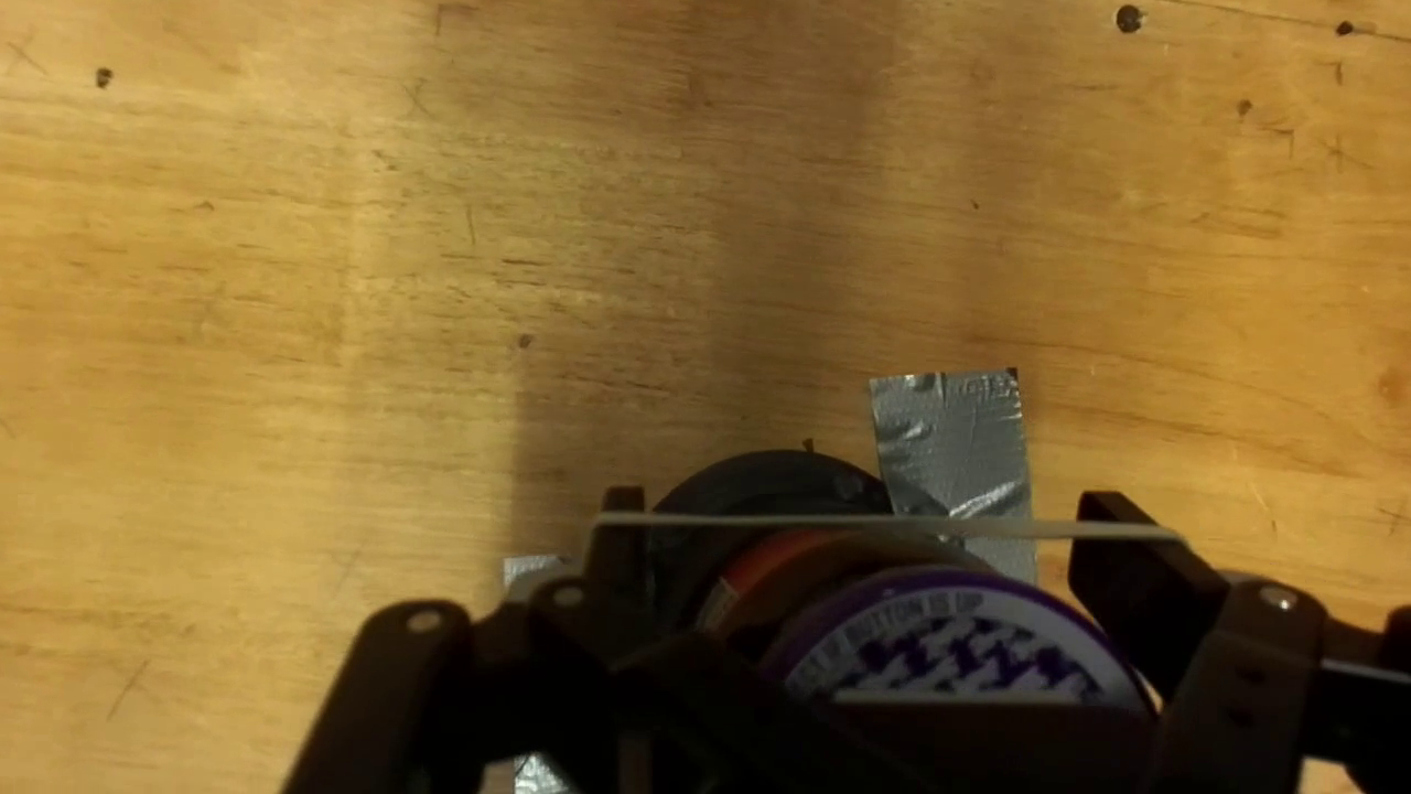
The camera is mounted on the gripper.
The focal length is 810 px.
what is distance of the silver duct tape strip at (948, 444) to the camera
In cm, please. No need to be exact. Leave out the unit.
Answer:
25
